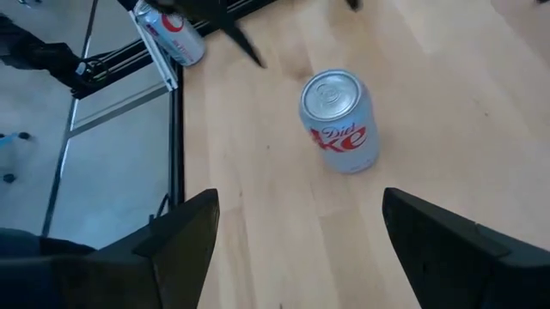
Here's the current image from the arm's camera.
viewer distance to the spot at pixel column 302, row 270	31.2 cm
Euclidean the spot at pixel column 346, row 193–the spot at pixel column 302, row 270	10.1 cm
the spot at pixel column 31, row 203 observed depth	193.5 cm
the spot at pixel column 346, row 193 compared to the spot at pixel column 172, row 159, nearer	The spot at pixel column 346, row 193
which farther the spot at pixel column 117, row 99 vs the spot at pixel column 444, row 53	The spot at pixel column 117, row 99
the spot at pixel column 510, row 190 camera distance	26.7 cm
3D dist the spot at pixel column 117, row 99 to the spot at pixel column 444, row 53	189.5 cm
d(the spot at pixel column 172, row 159, the spot at pixel column 510, row 190)	43.7 cm
